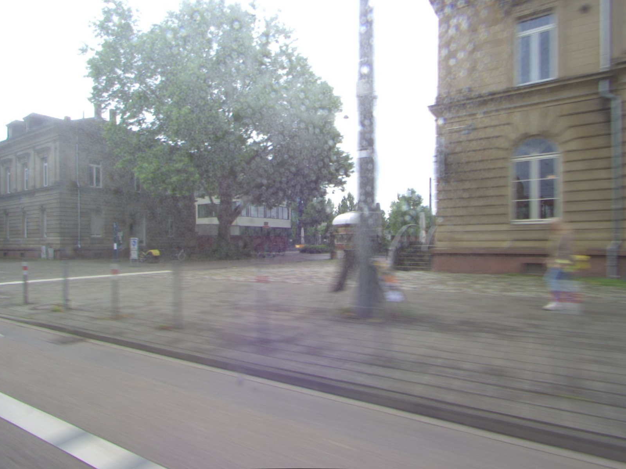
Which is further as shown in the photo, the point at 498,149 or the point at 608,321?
the point at 498,149

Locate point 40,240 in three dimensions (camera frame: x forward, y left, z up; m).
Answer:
(29.77, 21.70, -0.43)

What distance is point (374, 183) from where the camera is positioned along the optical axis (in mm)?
6849

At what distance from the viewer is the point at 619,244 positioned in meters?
11.5

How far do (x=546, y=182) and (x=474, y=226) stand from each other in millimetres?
4389

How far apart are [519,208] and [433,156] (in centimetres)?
338

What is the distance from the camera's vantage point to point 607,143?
38.5ft

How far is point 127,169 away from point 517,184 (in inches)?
1174

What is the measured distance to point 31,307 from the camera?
856cm

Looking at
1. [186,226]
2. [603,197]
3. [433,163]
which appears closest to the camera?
[603,197]

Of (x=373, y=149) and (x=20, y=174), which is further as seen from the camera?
(x=20, y=174)

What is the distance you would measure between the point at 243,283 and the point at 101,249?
23.5m

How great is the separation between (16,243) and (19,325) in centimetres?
3241

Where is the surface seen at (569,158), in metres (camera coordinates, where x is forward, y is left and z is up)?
(12.21, -7.90, 2.25)

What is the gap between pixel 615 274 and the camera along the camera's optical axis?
11369 millimetres

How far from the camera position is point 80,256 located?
29.0 m

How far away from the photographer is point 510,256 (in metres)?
13.0

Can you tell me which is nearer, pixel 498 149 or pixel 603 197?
pixel 603 197

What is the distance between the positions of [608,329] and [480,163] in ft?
27.7

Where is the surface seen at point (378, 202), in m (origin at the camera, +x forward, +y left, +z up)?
(6.89, -1.17, 0.55)

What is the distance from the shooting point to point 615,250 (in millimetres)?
11415

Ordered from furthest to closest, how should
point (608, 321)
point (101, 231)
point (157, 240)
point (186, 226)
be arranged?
point (186, 226)
point (157, 240)
point (101, 231)
point (608, 321)

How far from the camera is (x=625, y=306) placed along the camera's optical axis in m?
7.59
